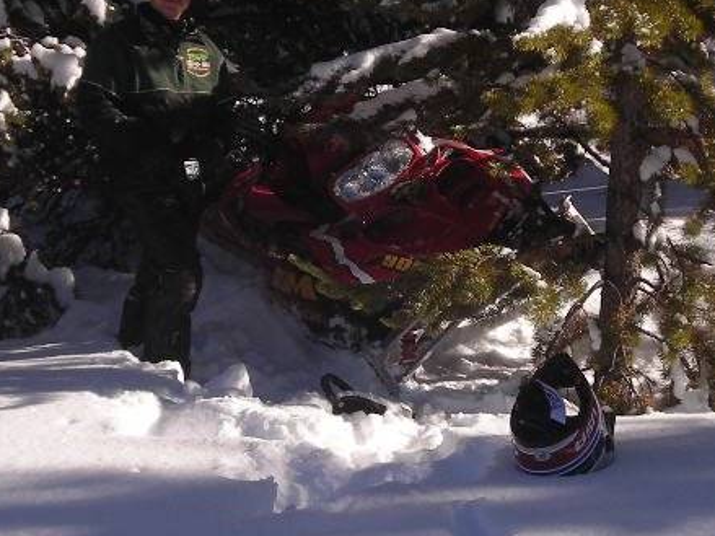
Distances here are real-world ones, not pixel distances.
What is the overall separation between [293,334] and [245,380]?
1.44 metres

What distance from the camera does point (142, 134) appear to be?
586 cm

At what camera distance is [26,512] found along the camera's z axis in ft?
11.7

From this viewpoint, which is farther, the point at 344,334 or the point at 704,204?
the point at 344,334

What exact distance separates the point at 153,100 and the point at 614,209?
102 inches

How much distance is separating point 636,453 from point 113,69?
3.52 metres

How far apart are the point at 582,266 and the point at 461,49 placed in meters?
1.19

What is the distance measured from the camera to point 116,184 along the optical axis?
5970 millimetres

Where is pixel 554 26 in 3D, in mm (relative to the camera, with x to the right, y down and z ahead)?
(687, -843, 3661)

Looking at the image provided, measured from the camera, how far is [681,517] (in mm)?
3276

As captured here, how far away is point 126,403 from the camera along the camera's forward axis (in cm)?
473

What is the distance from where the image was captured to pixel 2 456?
4.09 meters

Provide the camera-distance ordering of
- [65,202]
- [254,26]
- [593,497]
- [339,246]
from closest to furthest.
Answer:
[593,497]
[339,246]
[254,26]
[65,202]

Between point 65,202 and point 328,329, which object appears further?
point 65,202

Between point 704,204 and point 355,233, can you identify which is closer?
point 704,204

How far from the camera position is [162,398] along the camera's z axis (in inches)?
193

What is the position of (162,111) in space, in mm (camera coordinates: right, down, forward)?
(-1103, -885, 5925)

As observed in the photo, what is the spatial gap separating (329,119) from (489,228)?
1151 mm

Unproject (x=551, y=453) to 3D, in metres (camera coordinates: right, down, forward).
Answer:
(0.67, 0.64, 3.74)

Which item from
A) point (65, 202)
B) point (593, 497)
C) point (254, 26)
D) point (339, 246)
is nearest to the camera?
point (593, 497)

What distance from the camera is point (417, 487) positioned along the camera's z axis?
3.78m

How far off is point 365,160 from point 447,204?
533 mm

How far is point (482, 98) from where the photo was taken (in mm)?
4439
